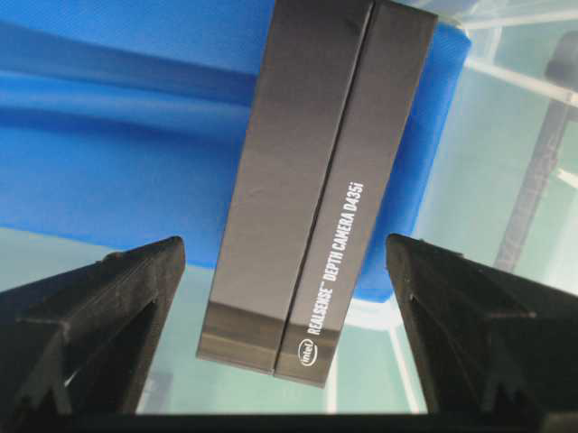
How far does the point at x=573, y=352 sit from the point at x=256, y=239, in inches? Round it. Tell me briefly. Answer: 5 inches
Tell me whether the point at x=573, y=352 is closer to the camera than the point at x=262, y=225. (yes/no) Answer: yes
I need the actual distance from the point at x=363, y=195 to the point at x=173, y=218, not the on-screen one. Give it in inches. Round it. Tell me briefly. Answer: ~5 inches
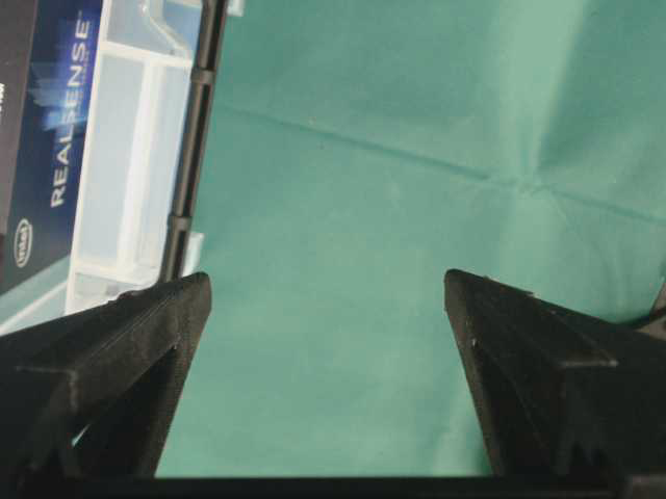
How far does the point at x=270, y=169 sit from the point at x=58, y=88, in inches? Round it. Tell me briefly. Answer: 5 inches
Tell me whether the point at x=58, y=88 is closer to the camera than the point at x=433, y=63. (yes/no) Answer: yes
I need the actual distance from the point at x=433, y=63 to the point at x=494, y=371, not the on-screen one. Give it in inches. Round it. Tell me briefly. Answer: ~10 inches
